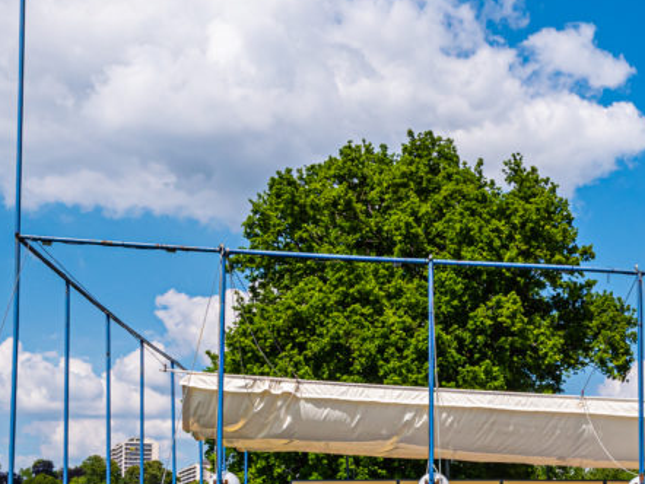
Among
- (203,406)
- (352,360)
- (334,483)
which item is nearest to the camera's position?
(203,406)

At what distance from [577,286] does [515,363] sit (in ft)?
9.99

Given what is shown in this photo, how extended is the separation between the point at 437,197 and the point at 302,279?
153 inches

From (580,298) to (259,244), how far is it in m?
8.42

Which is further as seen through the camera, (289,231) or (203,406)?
(289,231)

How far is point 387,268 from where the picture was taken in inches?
1028

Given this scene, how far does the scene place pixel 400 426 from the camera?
15.1 meters

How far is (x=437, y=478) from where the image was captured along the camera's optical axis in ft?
38.0

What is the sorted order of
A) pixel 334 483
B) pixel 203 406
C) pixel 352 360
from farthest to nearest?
1. pixel 352 360
2. pixel 334 483
3. pixel 203 406

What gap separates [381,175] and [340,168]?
1.26 meters

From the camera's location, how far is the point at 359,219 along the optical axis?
2675 centimetres

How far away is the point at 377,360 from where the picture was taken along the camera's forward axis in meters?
23.6

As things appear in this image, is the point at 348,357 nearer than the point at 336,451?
No

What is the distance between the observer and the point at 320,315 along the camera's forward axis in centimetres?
2481

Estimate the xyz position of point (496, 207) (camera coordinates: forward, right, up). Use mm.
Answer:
(26155, 4357, 851)

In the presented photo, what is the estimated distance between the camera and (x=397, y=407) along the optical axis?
15.0m

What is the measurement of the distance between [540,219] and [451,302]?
3611 mm

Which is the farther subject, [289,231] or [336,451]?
[289,231]

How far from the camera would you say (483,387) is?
2351 centimetres

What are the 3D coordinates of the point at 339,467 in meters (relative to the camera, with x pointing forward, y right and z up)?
(24.57, 0.39, -5.34)

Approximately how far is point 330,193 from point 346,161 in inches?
51.9

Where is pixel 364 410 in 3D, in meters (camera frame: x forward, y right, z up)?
(14.93, 0.60, -2.42)

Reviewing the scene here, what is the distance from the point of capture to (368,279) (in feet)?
82.0
